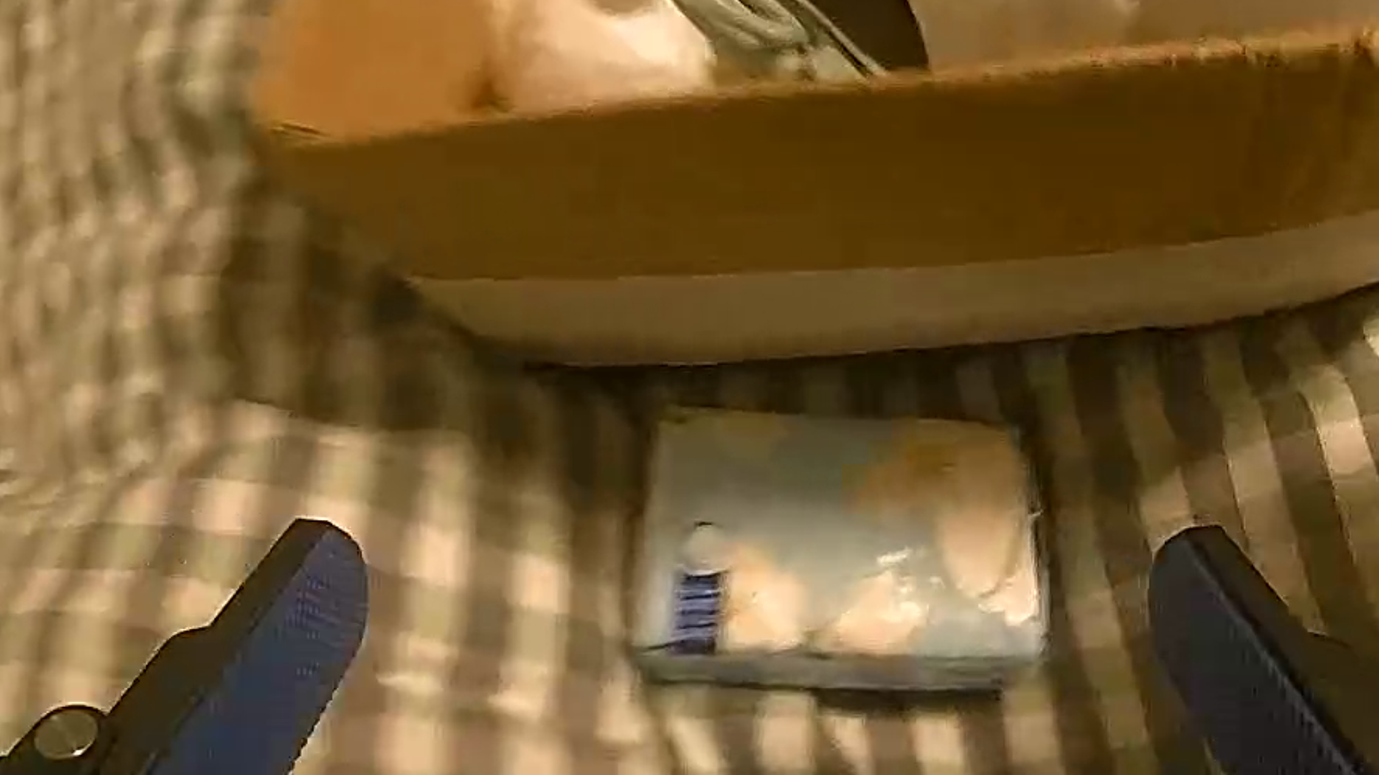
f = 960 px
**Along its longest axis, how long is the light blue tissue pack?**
Approx. 7.3 cm.

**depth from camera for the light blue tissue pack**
Approx. 16.4 cm.

